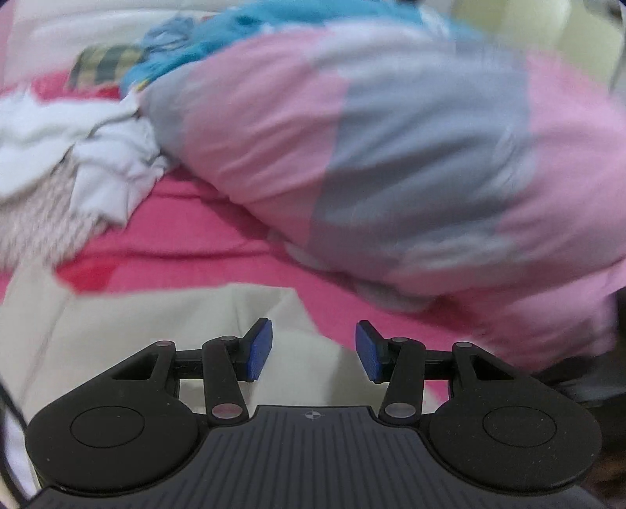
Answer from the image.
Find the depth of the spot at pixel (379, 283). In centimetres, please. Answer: The spot at pixel (379, 283) sits about 26.1cm away.
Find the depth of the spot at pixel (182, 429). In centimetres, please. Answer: The spot at pixel (182, 429) sits about 4.9cm away.
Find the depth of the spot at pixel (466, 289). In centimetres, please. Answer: The spot at pixel (466, 289) sits about 24.1cm away.
